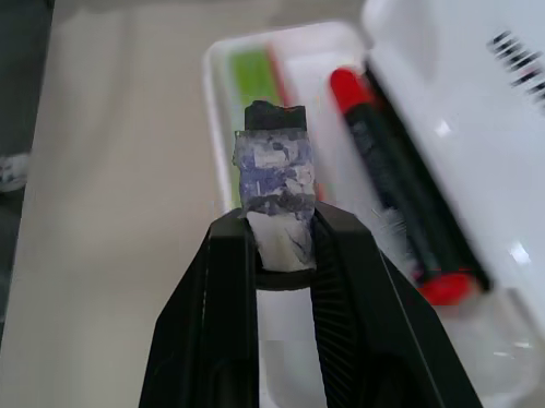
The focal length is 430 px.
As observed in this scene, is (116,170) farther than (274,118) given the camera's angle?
Yes

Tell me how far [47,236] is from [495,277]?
0.192 metres

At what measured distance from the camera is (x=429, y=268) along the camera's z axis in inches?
6.31

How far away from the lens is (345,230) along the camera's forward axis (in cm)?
8.1

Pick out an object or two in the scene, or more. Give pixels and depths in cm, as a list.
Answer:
- small taped scrap (273, 177): 9.2 cm

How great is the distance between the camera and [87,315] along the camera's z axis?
6.80 inches

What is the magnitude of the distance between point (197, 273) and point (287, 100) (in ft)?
0.534

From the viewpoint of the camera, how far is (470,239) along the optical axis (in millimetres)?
172

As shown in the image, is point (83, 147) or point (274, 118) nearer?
point (274, 118)

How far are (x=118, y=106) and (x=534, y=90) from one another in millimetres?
202

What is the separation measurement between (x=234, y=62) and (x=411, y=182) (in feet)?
0.370

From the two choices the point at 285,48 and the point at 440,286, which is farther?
the point at 285,48

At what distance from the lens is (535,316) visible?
0.522ft

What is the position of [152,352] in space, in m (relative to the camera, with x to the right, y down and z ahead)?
(-0.017, 0.022, 0.062)

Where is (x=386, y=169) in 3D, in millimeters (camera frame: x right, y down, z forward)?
(47, -15, 184)

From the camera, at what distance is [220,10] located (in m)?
0.289

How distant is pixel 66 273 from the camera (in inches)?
7.25

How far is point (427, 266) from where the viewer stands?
0.161 metres
